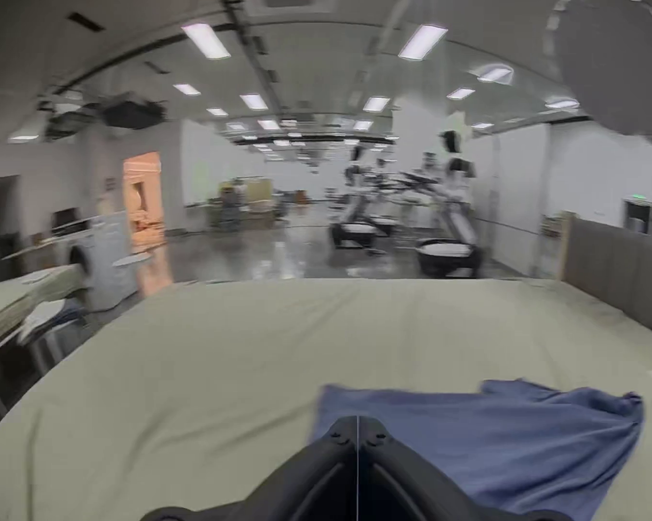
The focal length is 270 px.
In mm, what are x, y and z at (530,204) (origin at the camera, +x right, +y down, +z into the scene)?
(2246, -720, 2463)

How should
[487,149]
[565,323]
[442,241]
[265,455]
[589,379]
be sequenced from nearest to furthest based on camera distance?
[265,455], [589,379], [565,323], [442,241], [487,149]

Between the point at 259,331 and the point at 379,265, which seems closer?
the point at 259,331

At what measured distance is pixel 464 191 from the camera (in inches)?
96.21

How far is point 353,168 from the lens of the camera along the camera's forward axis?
3.930 m

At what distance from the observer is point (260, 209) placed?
23.602ft

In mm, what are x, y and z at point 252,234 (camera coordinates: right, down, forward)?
(-1761, -643, 6485)

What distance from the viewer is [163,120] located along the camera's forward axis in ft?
19.926

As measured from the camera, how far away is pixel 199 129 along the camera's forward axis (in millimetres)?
6845

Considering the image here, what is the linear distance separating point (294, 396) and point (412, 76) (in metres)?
7.144

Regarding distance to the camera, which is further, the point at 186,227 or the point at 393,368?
the point at 186,227

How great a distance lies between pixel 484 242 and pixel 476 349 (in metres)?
3.589

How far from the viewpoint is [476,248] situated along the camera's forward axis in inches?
101.31

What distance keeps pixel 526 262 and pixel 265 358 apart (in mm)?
3159

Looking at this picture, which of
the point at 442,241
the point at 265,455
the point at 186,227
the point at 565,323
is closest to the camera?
the point at 265,455

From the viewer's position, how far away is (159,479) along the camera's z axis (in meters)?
0.251

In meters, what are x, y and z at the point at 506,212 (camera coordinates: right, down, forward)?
(2.269, -0.693, 2.972)

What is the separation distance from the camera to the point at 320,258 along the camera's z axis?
3.902 metres

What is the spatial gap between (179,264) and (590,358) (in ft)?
16.073

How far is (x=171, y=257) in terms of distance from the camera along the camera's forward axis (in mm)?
4719

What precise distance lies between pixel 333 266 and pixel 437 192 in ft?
5.308

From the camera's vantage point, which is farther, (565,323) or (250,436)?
(565,323)

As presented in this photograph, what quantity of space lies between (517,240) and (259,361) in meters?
3.311
